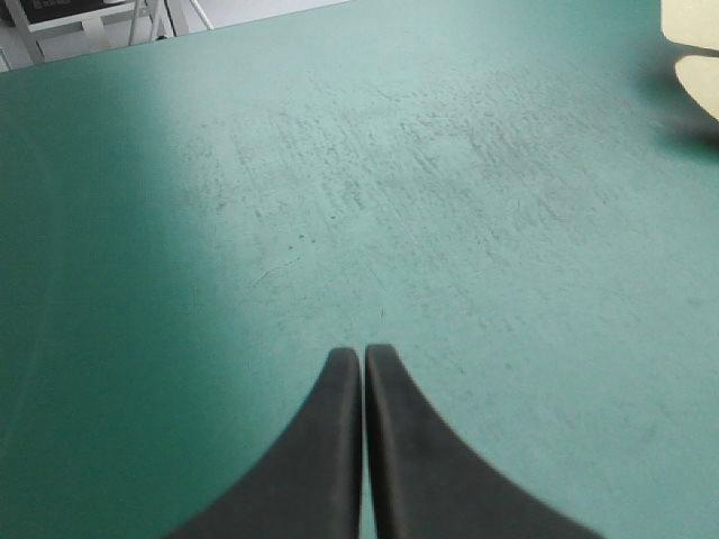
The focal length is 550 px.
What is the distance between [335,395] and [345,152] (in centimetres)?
40.2

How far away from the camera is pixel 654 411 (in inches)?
11.20

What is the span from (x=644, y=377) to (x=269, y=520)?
0.955 feet

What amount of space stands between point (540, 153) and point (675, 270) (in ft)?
0.480

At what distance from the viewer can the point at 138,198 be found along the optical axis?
17.80 inches

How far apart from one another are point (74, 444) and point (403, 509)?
287mm

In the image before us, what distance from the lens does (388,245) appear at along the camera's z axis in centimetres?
39.0

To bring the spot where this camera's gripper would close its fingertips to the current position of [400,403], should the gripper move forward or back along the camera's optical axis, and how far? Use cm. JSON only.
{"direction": "back", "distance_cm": 3.0}

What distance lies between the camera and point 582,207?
404 millimetres

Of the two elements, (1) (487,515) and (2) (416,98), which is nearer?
(1) (487,515)

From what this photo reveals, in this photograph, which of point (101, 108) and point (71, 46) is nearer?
point (101, 108)

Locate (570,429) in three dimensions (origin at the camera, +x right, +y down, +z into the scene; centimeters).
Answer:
(10.8, 9.4, 28.1)

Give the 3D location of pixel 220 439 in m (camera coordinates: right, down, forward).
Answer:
(-0.070, 0.103, 0.290)

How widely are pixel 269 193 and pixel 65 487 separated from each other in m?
0.244

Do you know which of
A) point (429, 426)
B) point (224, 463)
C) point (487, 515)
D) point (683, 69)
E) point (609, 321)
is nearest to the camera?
point (487, 515)

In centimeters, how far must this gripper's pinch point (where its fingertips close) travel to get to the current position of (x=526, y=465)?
18.6

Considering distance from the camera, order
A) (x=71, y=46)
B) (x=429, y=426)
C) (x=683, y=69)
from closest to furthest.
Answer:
(x=429, y=426) < (x=683, y=69) < (x=71, y=46)

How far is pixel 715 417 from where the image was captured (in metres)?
0.280

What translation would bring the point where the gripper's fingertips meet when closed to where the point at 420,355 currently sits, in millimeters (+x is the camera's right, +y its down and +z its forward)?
(36, 34, 200)

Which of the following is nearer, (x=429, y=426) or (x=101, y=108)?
(x=429, y=426)

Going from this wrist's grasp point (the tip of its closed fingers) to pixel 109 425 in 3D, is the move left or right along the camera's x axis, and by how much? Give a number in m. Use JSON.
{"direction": "left", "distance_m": 0.133}

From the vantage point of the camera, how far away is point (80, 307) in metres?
0.367

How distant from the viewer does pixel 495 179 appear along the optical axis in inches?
17.18

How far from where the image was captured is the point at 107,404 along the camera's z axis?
311 millimetres

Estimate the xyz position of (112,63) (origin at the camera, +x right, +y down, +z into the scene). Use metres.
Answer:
(-0.281, -0.208, 0.651)

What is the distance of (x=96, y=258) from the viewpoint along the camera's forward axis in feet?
1.316

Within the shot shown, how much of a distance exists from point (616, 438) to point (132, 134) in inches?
18.43
